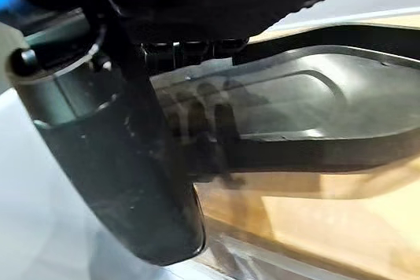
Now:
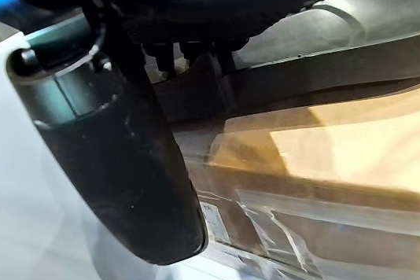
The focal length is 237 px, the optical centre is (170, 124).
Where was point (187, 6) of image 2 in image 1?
on the gripper
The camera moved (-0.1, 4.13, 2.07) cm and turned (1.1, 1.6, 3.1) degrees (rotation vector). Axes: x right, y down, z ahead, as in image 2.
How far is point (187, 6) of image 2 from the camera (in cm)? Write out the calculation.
In image 1: it moves with the camera, so can't triangulate
Depth ≈ 5.4 cm
